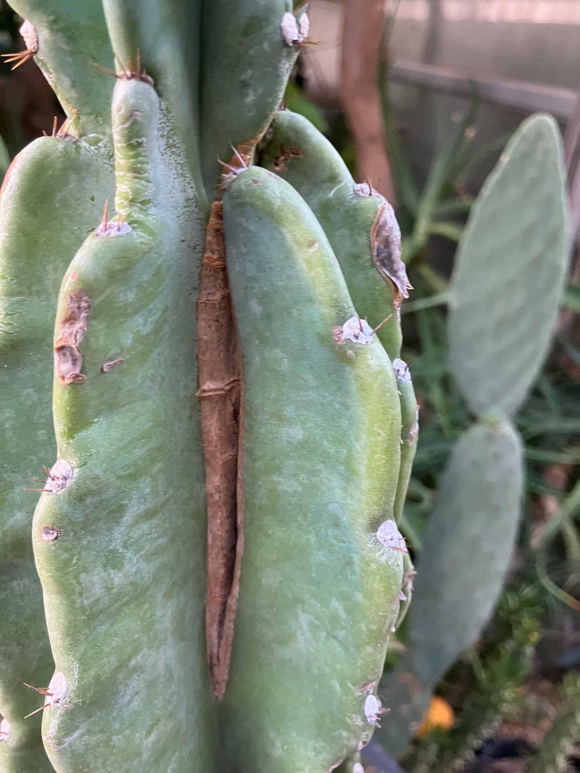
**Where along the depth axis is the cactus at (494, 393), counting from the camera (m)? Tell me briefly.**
Somewhere near 0.355m.

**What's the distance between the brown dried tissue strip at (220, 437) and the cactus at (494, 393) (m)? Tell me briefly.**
Best guess: 0.194m.

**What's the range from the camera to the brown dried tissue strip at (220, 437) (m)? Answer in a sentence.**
The depth is 0.201m.

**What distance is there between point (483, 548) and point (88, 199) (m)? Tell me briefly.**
approx 0.250m

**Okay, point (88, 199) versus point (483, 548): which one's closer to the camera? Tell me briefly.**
Point (88, 199), it seems.

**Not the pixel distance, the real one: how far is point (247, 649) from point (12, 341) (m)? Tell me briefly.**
Estimated: 0.105m.

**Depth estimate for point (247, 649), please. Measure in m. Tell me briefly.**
Around 0.208m.

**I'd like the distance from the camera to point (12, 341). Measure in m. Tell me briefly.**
Close to 0.185m.

